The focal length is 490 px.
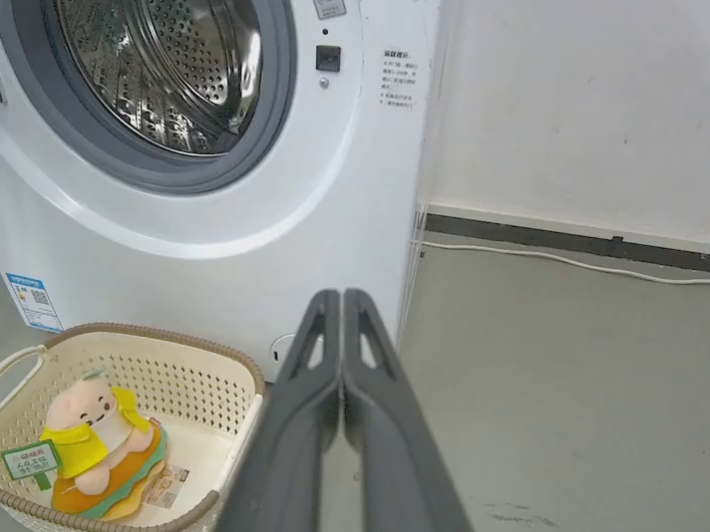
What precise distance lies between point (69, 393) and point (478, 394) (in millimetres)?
557

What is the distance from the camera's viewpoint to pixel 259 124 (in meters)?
0.500

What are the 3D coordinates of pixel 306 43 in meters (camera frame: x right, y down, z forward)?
(-0.044, -0.203, 0.445)

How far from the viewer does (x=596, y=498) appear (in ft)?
2.043

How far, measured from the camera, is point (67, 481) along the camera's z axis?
0.512 m

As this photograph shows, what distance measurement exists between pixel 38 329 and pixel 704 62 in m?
1.214

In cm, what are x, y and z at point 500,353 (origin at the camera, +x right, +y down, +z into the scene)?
(24.0, 14.5, 82.7)

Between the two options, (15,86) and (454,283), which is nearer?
(15,86)

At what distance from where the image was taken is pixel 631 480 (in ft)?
2.117

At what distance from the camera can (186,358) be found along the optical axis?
24.20 inches

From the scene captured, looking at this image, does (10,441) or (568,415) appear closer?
(10,441)

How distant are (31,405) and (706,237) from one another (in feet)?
3.880

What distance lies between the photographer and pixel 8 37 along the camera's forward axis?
0.511m

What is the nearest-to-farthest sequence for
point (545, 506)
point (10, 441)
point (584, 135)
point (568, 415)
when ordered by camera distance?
point (10, 441) → point (545, 506) → point (568, 415) → point (584, 135)

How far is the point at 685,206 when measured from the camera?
37.83 inches

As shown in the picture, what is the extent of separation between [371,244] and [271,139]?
0.152 m

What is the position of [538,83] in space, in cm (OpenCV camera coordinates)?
(32.8, -32.9, 89.7)

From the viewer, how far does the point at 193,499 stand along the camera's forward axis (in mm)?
581

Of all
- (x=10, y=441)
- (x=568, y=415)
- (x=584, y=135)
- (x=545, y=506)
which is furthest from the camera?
(x=584, y=135)

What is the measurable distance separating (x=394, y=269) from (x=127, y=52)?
1.309 ft

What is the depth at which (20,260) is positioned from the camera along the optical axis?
684mm

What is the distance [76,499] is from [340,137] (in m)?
0.484
